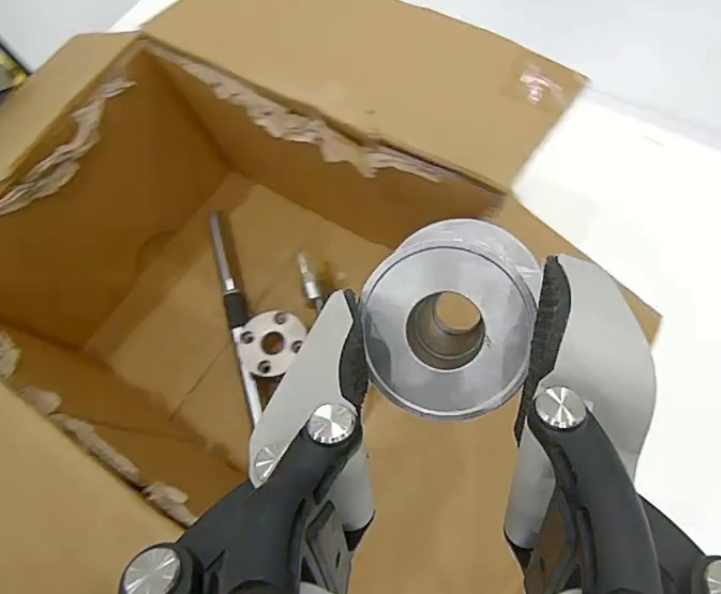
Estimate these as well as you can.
The surface at (253,135) appears at a camera distance of 413 mm.
From where the picture was taken, the surface at (407,169) is about 317 mm away.
From where the picture was taken, the surface at (710,125) is about 1105 mm away.
The vector from the surface at (710,125) to the surface at (237,301) has a length of 1216 mm.
